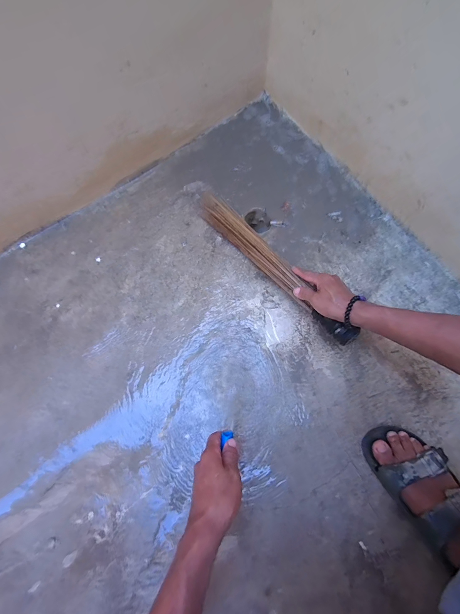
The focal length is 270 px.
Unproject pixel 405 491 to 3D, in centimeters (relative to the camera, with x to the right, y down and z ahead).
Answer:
(27.8, 29.2, 42.8)

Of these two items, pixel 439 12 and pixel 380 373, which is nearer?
pixel 439 12

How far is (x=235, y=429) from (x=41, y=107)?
0.688 m

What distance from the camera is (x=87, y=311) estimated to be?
58.7cm

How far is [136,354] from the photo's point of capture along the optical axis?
55.1 cm

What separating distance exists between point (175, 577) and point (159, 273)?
1.625 ft

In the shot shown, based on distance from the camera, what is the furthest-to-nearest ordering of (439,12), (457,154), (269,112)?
(269,112)
(457,154)
(439,12)

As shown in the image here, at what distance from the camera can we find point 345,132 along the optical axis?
0.603 m

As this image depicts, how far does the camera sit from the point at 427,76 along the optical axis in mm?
418

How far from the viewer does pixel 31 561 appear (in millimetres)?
441

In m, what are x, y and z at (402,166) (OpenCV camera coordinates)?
(0.341, -0.279, 0.537)

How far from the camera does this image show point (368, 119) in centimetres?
54.3

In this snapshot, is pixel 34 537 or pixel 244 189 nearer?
pixel 34 537

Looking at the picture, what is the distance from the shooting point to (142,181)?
2.240ft

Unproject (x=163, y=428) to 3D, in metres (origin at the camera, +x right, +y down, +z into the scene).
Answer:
(-0.123, 0.226, 0.504)

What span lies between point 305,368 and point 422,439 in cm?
23.1

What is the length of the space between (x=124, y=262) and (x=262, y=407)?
1.432 feet

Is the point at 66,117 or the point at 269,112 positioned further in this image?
the point at 269,112

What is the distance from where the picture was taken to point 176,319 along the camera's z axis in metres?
0.573

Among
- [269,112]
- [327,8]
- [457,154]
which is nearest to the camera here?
[457,154]

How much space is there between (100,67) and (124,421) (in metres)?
0.642

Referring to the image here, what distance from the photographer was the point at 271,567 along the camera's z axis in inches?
17.06

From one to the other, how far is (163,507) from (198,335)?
0.301 meters
